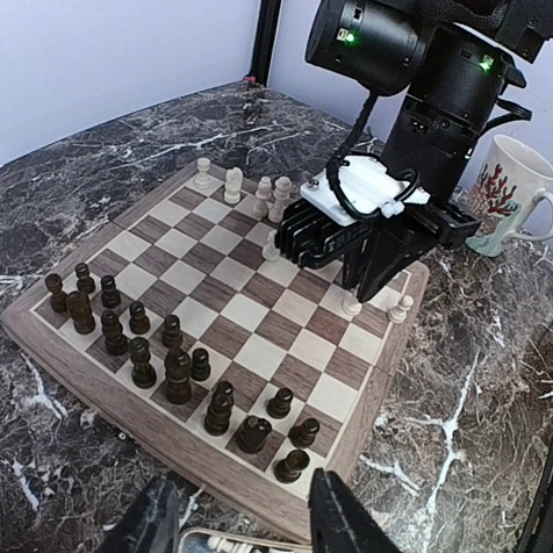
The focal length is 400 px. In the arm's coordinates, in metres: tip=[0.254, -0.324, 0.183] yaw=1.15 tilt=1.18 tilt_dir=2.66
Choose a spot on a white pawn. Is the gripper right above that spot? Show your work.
White pawn: at (399, 313)
Where the gripper would land: (206, 547)
Offset right in the picture ≈ 0.155 m
Offset up in the picture ≈ 0.175 m
Picture right, in the arm's axes = (cos(yaw), sin(yaw)) = (cos(1.15), sin(1.15)) = (0.408, 0.913)
Picture up, in the arm's axes = (-sin(yaw), cos(yaw)) = (-0.913, 0.408)
Move = offset right · picture right + offset up · picture up = 0.155 · (0.408, 0.913) + 0.175 · (-0.913, 0.408) = (-0.097, 0.213) m
Target = tip + move = (0.254, -0.324) + (-0.097, 0.213) = (0.157, -0.111) m
Distance to move = √((-0.097)² + 0.213²) = 0.234 m
Lined up (within 0.02 m)? 0.234 ≥ 0.02, so no
